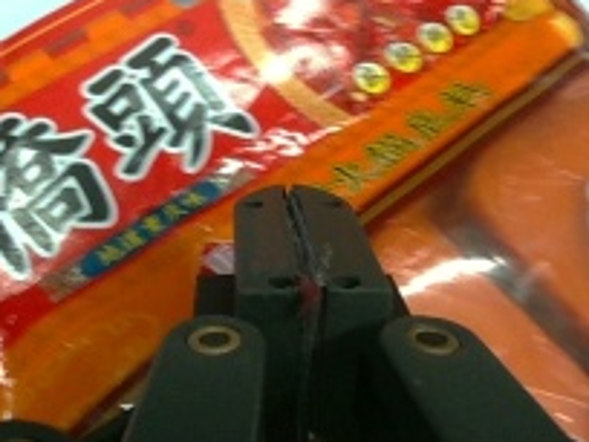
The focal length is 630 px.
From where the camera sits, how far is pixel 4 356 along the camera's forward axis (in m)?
0.090

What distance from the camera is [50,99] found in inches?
5.08

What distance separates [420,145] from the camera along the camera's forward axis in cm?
13.0

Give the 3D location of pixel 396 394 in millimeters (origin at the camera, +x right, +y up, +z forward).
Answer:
(11, -19, 68)

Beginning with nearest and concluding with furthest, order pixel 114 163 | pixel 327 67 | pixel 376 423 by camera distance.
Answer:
1. pixel 376 423
2. pixel 114 163
3. pixel 327 67

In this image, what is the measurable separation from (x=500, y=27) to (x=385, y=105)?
0.043 metres

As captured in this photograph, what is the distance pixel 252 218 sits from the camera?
94mm

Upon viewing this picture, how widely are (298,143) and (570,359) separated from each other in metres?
0.062

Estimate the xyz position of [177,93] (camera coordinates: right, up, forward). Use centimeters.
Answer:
(-2.4, 2.6, 12.8)

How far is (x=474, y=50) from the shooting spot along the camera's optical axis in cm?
15.3

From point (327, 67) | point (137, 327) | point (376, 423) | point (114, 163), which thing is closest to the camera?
point (376, 423)

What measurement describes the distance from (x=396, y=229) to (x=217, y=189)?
0.034 m

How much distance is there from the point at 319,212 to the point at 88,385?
44 millimetres

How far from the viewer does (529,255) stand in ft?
0.355

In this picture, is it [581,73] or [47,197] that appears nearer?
[47,197]

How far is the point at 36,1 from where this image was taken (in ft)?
0.515

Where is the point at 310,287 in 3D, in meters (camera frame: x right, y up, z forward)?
(0.002, -0.008, 0.079)

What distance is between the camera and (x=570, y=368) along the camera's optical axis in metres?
0.102

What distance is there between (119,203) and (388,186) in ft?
0.167

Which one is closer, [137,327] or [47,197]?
[137,327]

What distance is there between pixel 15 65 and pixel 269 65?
55 millimetres

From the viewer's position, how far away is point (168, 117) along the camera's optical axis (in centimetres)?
12.3

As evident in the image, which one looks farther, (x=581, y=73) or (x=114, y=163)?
(x=581, y=73)
